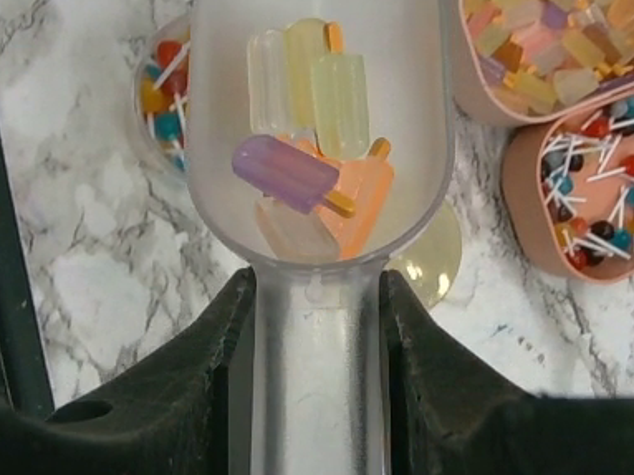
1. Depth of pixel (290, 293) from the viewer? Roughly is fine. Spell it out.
Thirteen centimetres.
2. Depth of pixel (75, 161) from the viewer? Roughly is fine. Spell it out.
Thirty-two centimetres.
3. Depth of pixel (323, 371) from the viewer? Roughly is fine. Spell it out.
Thirteen centimetres.
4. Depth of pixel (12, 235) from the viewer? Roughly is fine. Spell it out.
Thirty-one centimetres.
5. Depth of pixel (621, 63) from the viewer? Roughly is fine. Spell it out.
Thirty-eight centimetres.
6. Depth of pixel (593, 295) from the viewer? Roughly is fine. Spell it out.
Forty-two centimetres.
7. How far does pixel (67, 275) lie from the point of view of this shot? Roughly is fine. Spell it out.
Thirty-two centimetres.
